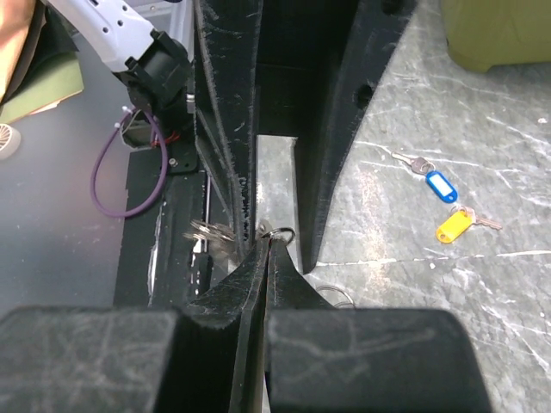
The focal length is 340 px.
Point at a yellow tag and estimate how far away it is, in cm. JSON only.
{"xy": [460, 221], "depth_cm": 41.6}
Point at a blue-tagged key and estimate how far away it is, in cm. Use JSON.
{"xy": [419, 165], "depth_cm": 45.6}
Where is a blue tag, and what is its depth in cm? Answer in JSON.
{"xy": [441, 185], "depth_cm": 43.7}
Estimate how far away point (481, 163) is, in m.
0.444
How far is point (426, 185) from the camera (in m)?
0.445
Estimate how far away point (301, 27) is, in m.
0.132
